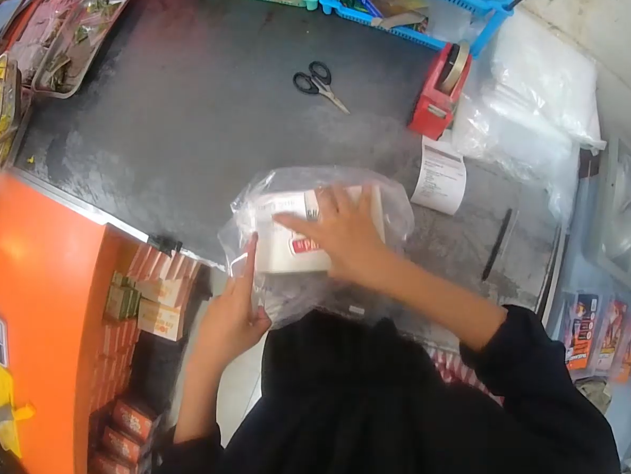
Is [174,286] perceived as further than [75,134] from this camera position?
Yes

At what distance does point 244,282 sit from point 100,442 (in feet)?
4.05

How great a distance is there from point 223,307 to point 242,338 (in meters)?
0.04

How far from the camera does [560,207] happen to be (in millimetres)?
497

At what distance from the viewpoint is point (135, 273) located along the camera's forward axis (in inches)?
29.74

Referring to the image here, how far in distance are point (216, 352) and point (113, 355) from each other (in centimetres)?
89.1

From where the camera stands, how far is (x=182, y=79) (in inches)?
20.56

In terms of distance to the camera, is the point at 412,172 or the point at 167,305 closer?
the point at 412,172

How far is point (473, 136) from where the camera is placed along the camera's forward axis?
1.632ft

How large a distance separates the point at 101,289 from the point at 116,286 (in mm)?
466

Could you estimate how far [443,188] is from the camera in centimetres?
48.0

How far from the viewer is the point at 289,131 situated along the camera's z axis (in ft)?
1.71

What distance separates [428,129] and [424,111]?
1.50 inches

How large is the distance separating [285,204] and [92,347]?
533 mm

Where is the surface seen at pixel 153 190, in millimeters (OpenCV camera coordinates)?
(-284, -82, 520)

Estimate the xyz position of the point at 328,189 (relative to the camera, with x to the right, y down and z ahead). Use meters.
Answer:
(0.017, -0.060, 0.409)

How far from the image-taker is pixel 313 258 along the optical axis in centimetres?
43.8

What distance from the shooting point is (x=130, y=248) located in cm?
65.9

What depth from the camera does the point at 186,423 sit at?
323mm

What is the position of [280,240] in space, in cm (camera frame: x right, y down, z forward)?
(-4.7, 0.4, 43.9)
